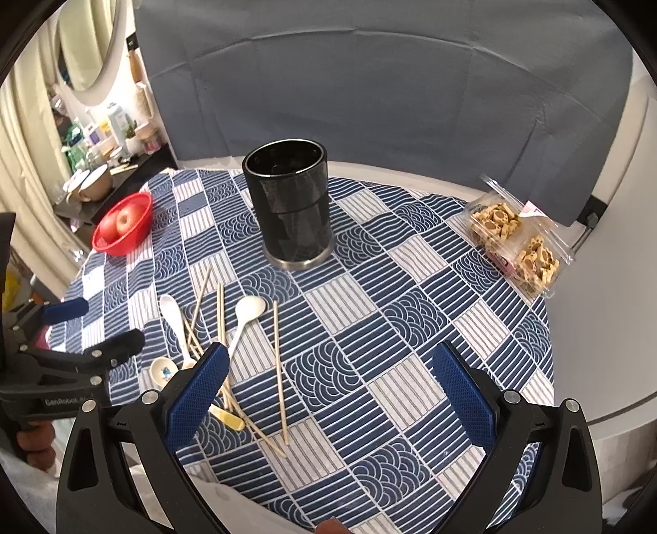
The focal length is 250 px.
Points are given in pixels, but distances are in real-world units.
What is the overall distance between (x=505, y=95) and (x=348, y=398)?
558 millimetres

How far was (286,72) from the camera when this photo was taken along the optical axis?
387 mm

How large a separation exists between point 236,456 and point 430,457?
8.91 inches

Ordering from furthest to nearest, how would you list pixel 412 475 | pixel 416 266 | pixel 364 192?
pixel 364 192
pixel 416 266
pixel 412 475

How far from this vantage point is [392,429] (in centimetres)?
24.4

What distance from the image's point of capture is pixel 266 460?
225 millimetres

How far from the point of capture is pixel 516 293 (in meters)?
0.336

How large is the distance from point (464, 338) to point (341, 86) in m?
0.486

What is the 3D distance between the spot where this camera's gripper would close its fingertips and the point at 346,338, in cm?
19.2

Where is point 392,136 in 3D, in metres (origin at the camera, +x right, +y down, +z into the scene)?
(0.133, -0.279, 0.454)

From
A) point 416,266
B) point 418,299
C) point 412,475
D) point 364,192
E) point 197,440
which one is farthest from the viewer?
point 364,192

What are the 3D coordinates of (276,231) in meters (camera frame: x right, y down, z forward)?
(-0.067, -0.055, 0.325)

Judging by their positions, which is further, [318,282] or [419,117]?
[419,117]

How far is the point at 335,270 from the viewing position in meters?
0.377

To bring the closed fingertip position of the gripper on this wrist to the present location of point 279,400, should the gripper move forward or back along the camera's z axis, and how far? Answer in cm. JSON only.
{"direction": "forward", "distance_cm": 14.0}

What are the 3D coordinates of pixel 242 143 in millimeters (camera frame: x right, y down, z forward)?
(-221, -332, 564)

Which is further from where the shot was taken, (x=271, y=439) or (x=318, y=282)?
(x=318, y=282)

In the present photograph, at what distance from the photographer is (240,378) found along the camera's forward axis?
0.285 m

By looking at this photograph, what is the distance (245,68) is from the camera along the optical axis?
1.270 feet

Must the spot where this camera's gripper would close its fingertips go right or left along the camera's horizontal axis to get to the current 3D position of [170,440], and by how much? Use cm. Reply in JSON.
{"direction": "left", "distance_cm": 5.1}

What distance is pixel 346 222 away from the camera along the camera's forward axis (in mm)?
438

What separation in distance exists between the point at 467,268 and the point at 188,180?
2.189 feet

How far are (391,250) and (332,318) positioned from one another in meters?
0.151

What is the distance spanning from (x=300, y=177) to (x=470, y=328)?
0.976ft

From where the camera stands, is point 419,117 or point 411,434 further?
point 419,117

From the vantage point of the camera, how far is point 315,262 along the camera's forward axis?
15.03 inches

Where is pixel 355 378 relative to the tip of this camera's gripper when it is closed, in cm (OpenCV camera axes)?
(3.2, 9.0, 15.5)
